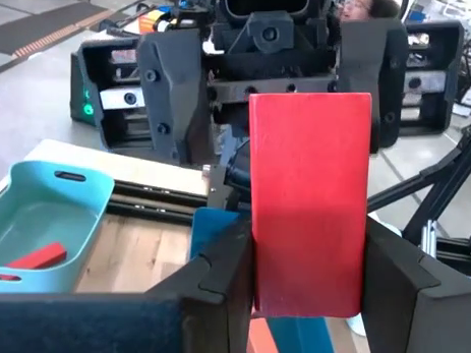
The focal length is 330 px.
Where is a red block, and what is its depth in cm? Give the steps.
Position in the image: (309, 127)
Edges: (310, 94), (310, 315)
Apparent span = 315 - 94 = 221 px
True span ≈ 6.0 cm
Distance from the camera = focal length · true span / apparent span = 330 · 6.0 / 221 = 9.0 cm
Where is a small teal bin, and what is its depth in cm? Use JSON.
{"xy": [48, 210], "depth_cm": 51.4}
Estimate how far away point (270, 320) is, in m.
0.47
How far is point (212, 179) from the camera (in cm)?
69.4
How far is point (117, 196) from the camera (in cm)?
57.6
